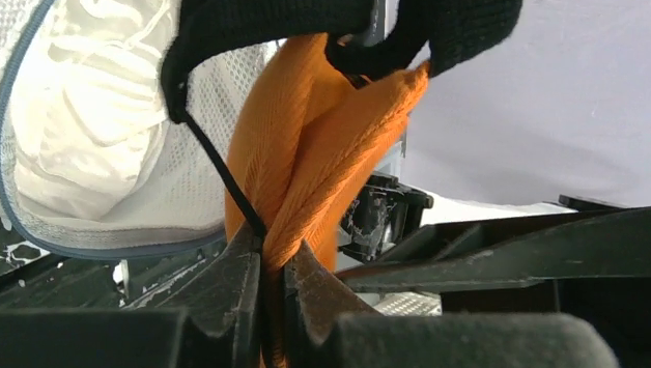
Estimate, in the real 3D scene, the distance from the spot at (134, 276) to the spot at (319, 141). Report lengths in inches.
It's about 11.8 in.
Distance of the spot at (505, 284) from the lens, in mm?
159 mm.
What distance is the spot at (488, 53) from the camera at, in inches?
I'd estimate 24.4 in.
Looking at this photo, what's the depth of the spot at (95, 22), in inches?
I'd estimate 9.4 in.
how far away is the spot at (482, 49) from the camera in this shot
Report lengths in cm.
Roughly 9.9 cm.
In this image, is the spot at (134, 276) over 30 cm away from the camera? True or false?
true
